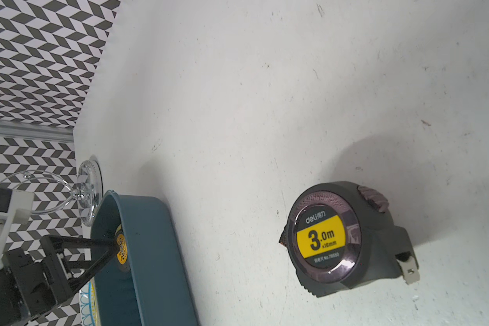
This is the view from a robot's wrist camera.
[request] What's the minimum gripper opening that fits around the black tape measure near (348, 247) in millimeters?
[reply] approx. 63mm
